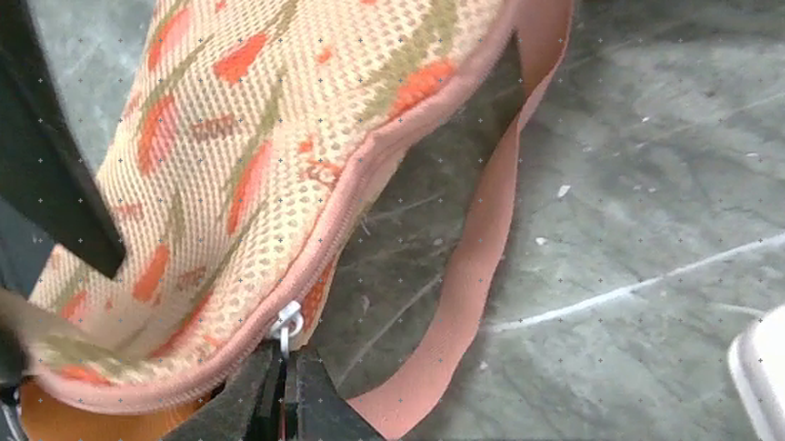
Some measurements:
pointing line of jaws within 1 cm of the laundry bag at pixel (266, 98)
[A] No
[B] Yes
A
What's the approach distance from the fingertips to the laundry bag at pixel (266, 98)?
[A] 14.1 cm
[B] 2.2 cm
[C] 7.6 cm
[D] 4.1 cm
C
